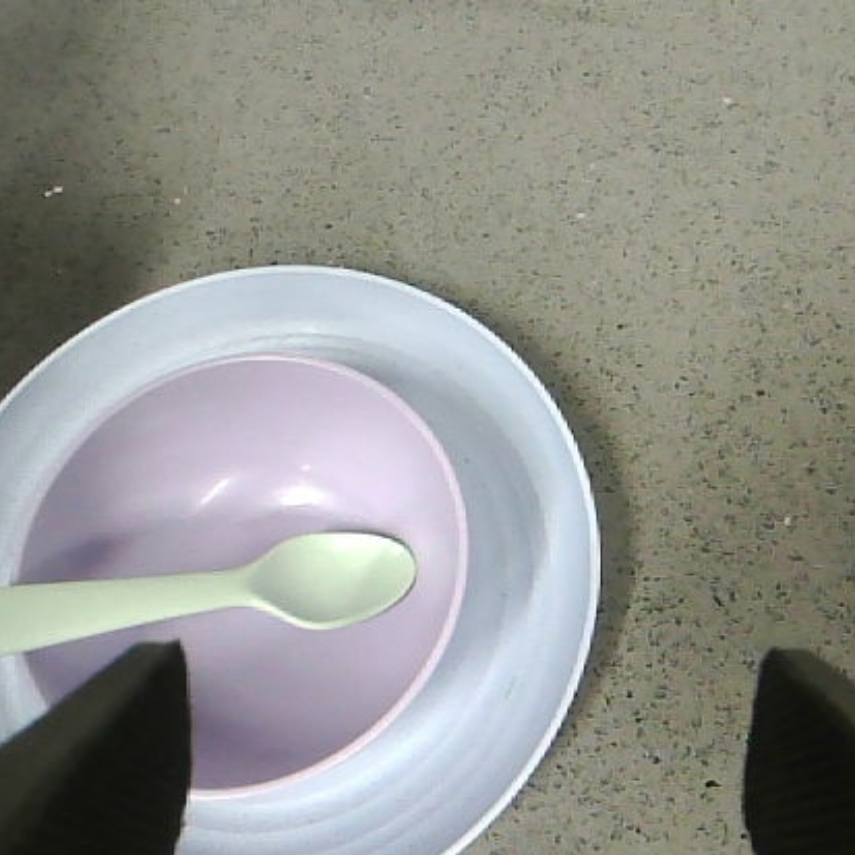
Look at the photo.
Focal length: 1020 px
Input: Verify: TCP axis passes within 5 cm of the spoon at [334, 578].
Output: no
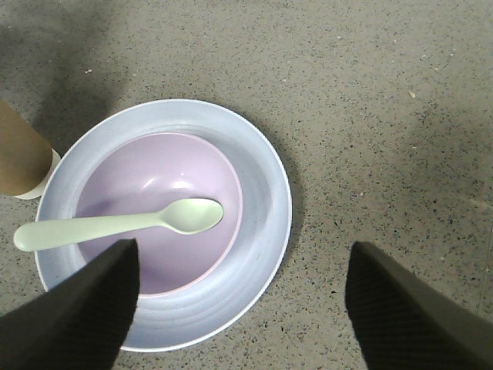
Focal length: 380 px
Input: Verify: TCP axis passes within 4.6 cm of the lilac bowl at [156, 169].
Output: no
